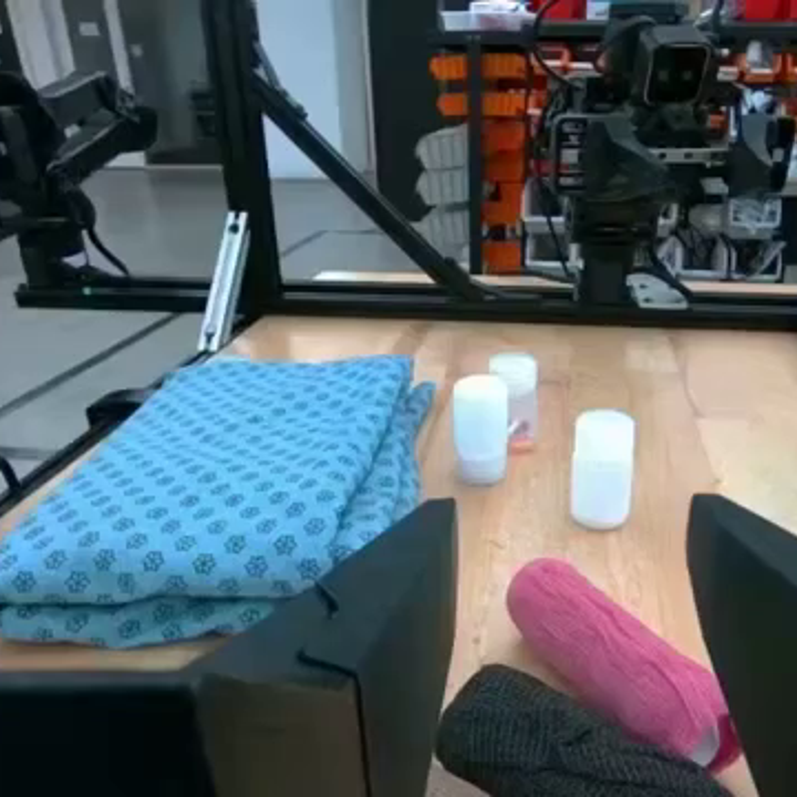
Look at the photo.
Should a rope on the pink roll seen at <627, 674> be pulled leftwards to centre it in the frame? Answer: yes
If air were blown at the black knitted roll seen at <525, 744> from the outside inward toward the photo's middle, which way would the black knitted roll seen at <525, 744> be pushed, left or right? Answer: left
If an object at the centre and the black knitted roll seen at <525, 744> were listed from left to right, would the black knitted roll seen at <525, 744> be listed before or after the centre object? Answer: after
